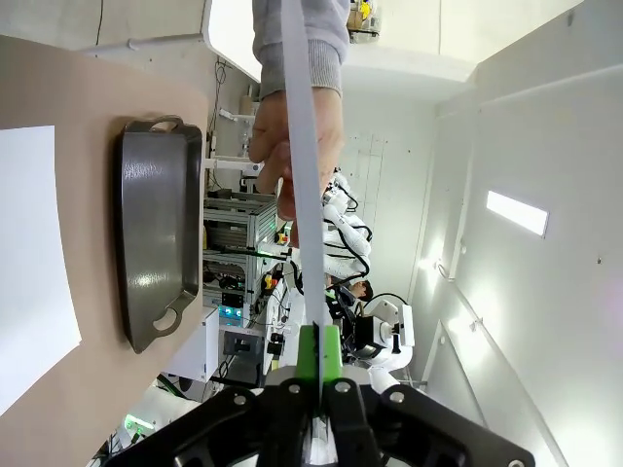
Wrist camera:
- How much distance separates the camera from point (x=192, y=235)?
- 75 centimetres
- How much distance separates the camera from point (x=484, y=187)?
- 338 centimetres
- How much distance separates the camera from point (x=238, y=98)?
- 354 centimetres
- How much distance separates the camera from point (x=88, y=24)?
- 123 centimetres
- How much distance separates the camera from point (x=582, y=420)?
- 140 centimetres
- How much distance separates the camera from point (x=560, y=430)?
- 158 centimetres
